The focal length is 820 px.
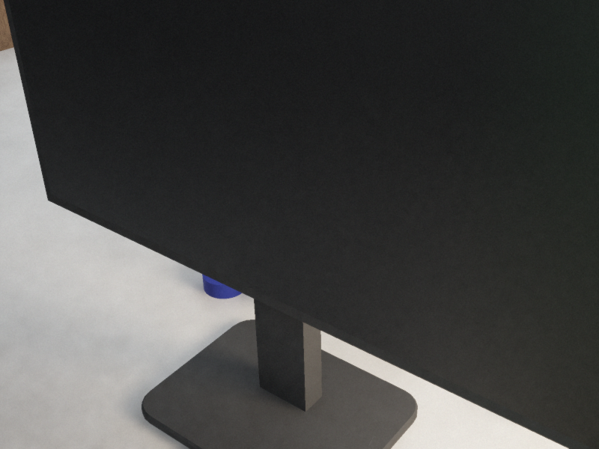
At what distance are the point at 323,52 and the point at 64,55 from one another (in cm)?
28.9

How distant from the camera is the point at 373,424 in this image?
0.741 metres

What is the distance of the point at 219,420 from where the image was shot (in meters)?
0.750

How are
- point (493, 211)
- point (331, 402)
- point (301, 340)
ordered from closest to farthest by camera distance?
point (493, 211)
point (301, 340)
point (331, 402)

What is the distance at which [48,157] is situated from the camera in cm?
81.9

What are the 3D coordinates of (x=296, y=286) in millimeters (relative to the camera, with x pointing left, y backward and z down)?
(2, -666, 50)

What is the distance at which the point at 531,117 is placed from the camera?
1.532 ft

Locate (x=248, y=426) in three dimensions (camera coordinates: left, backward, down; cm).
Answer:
(4.6, -74.3, 18.2)

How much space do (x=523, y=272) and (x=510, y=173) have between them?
6.8 centimetres

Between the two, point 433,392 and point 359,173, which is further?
point 433,392

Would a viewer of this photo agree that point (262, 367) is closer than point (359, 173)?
No

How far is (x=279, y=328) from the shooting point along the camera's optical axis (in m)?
0.724

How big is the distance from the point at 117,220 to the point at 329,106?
313mm

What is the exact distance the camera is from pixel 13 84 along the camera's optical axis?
144.6 cm

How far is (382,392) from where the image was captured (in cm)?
77.4

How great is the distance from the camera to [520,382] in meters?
0.562

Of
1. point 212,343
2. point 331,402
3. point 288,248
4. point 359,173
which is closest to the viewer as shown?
point 359,173

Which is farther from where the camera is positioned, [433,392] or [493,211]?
[433,392]

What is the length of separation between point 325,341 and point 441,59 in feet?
1.410

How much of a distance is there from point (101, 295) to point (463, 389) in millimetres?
476

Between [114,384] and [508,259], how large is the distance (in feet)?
1.460

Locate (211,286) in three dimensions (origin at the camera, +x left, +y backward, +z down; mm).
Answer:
(97, -912, 68)

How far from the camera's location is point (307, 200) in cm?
61.3
